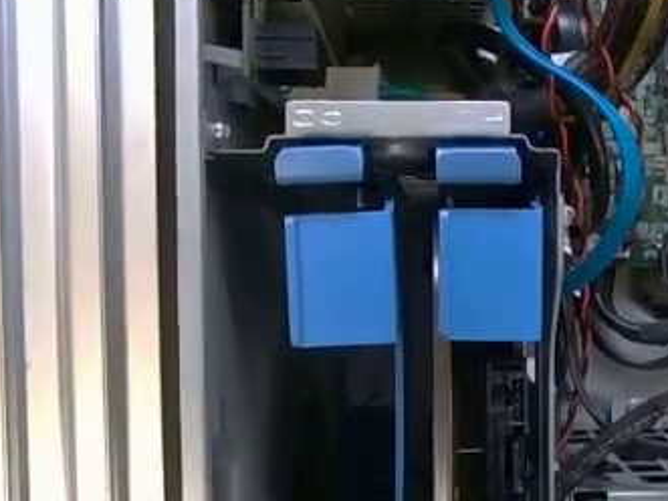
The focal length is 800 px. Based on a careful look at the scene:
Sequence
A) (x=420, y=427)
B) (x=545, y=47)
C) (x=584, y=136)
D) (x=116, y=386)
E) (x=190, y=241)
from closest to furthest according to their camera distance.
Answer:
(x=190, y=241) < (x=420, y=427) < (x=584, y=136) < (x=545, y=47) < (x=116, y=386)

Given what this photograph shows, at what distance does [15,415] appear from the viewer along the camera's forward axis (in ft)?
1.049

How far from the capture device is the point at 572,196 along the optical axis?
21.5 cm

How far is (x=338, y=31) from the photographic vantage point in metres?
0.255

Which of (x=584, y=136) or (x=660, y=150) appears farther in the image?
(x=660, y=150)

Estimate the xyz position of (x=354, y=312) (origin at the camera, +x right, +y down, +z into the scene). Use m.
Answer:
(0.004, 0.012, 0.158)

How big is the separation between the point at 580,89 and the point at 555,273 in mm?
54

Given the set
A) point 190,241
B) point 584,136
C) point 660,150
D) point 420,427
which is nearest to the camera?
point 190,241

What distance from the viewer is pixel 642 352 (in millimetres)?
294

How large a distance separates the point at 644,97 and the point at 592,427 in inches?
4.92

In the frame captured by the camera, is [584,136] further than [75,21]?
No

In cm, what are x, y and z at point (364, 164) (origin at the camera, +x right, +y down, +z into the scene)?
(0.6, -1.7, 15.9)

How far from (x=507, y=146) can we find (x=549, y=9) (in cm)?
10.7

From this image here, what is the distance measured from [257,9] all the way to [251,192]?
4.0cm

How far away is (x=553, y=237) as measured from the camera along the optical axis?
0.158 meters

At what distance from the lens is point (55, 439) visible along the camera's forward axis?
1.044ft

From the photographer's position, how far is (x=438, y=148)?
0.524 ft

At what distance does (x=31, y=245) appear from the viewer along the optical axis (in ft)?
1.057

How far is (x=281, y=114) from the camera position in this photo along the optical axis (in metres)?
0.185

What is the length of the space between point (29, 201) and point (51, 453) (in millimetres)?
96

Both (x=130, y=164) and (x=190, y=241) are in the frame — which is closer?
(x=190, y=241)

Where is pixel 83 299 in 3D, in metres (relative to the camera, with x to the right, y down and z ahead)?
(-0.094, 0.019, 0.320)

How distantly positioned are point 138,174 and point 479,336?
0.655ft
